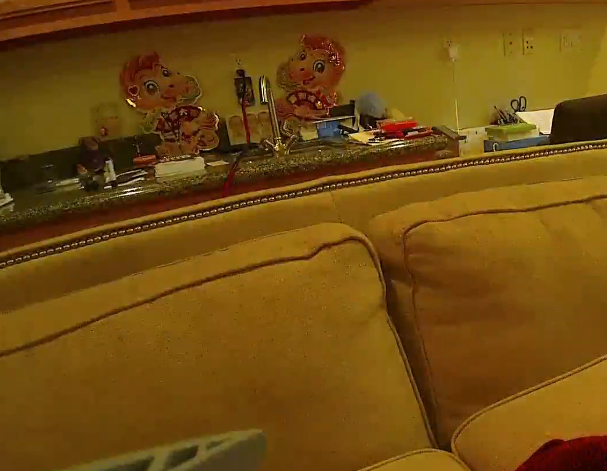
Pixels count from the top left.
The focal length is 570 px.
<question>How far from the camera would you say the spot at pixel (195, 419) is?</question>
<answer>About 0.629 metres.</answer>
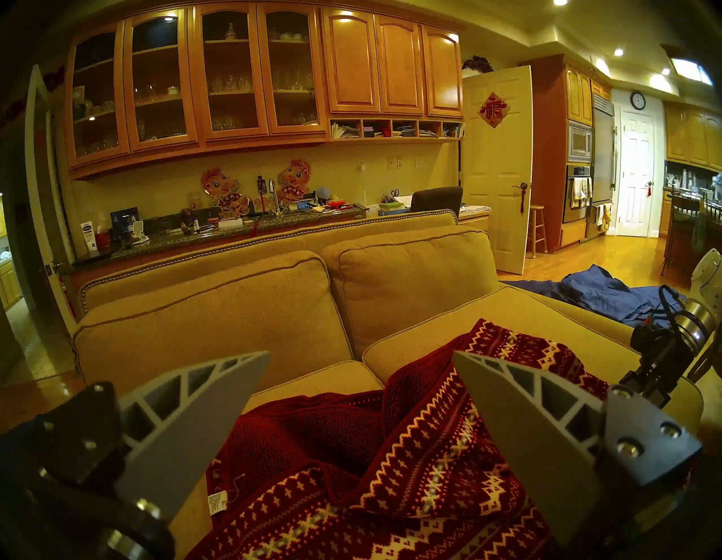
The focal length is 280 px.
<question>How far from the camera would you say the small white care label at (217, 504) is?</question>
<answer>About 0.311 metres.</answer>
